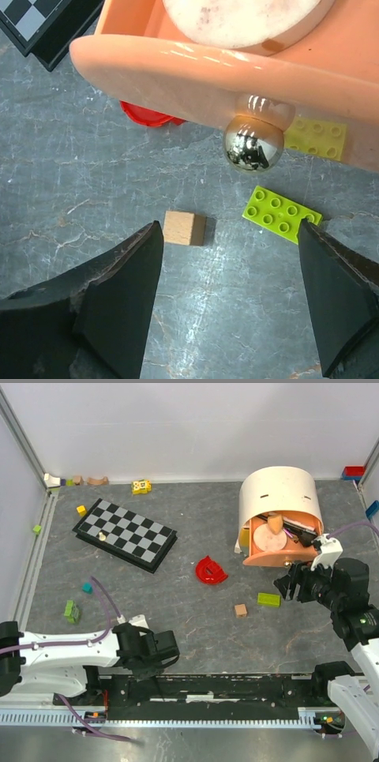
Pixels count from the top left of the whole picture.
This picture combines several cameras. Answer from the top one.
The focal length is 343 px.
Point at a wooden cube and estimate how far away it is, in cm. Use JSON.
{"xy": [185, 227], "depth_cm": 31.3}
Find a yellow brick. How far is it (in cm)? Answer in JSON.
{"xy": [282, 215], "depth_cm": 29.7}
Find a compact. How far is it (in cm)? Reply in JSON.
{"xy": [240, 16], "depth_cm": 15.1}
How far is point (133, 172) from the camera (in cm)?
37.7
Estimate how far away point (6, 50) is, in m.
0.481
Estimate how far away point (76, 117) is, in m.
0.417
